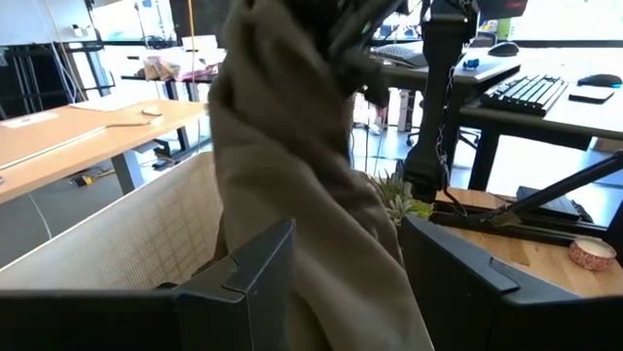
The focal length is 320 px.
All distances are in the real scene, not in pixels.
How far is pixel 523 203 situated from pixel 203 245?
64.6 centimetres

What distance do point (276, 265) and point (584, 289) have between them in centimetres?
70.0

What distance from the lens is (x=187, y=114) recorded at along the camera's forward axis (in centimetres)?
141.4

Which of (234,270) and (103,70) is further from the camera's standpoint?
(103,70)

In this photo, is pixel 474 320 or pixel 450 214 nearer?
pixel 474 320

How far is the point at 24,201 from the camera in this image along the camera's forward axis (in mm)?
2316

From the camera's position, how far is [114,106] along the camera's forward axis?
153.4cm

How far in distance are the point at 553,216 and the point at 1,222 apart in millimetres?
2959

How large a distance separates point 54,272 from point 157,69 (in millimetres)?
2515

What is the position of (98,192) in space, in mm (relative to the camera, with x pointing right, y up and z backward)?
(-1669, -111, -2417)

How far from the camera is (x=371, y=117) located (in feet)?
11.098

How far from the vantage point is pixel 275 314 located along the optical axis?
0.076m

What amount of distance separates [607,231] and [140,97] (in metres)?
1.964

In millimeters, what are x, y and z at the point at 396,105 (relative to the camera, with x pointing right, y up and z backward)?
(879, 772, -3361)

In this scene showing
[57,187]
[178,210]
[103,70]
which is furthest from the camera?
[103,70]

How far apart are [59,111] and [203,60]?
53.36 inches

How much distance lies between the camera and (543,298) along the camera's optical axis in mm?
55

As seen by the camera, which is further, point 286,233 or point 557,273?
point 557,273

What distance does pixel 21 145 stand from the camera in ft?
3.474

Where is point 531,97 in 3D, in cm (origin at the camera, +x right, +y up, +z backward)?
(71.2, 26.5, -102.0)

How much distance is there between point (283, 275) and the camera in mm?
83

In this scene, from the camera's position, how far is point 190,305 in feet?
0.127

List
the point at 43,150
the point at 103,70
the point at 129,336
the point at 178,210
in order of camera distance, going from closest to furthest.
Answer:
the point at 129,336
the point at 178,210
the point at 43,150
the point at 103,70
